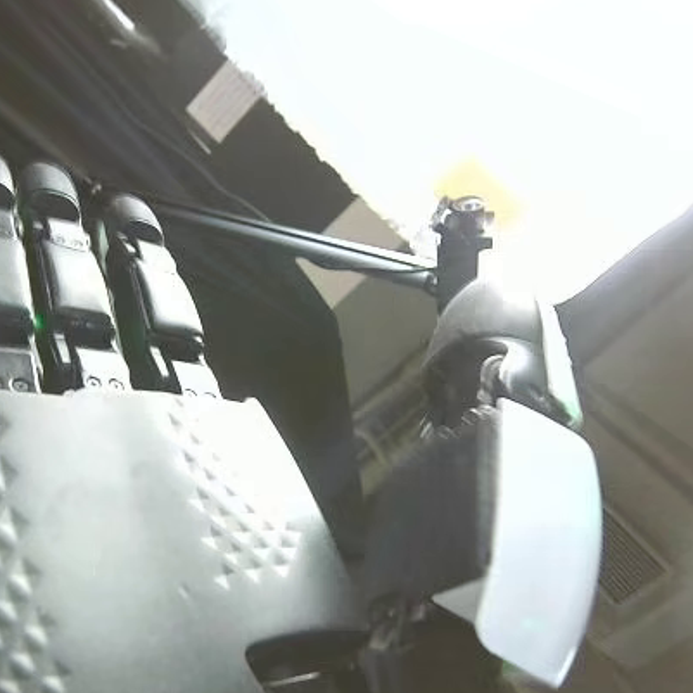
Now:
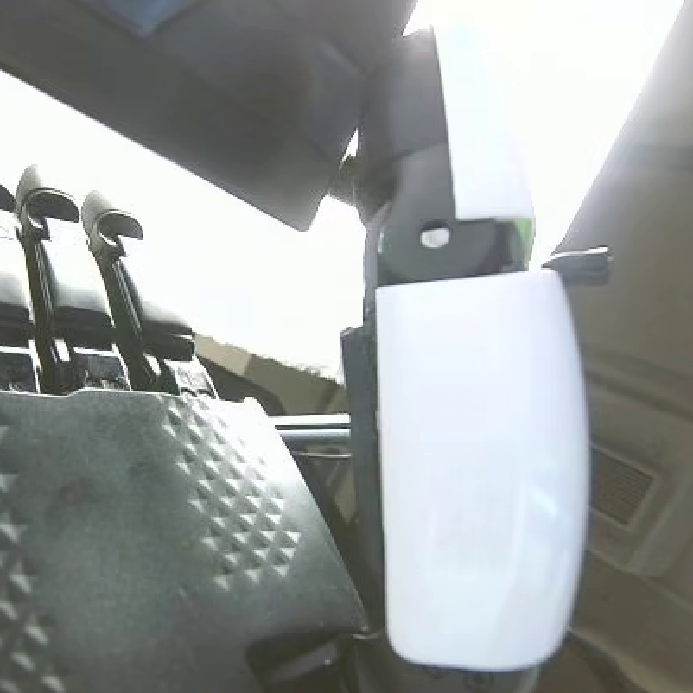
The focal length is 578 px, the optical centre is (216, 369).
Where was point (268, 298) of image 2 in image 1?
[389, 140]
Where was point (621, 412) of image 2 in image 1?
[661, 501]
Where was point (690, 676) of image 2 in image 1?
out of view
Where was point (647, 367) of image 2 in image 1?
out of view
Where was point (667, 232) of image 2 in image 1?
out of view
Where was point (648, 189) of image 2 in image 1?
out of view
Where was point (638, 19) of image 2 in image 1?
out of view
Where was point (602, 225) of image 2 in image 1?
out of view
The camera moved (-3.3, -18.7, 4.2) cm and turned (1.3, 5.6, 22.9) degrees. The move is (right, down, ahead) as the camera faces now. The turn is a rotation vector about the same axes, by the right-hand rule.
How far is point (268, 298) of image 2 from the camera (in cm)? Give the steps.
Match in image 1: (389, 140)
Lens distortion: small
Without the rotation = (389, 140) rotated by (-1.3, -5.6, -22.9) degrees = (233, 121)
Parallax in y = 121 − 298 = -177 px
Pixels from centre = 121 − 369 = -248 px
Depth = (focal length × move down − pixels from centre × move ahead) ÷ parallax = (578 × (-18.7) − (-248) × 4.2) ÷ (-177) = (-10808.6 − (-1041.6)) ÷ (-177) = -9767 ÷ (-177) = 55.2 cm
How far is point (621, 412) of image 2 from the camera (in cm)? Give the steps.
Match in image 1: (661, 501)
Lens distortion: too large to triangulate
Estimated depth ≈ 153.6 cm
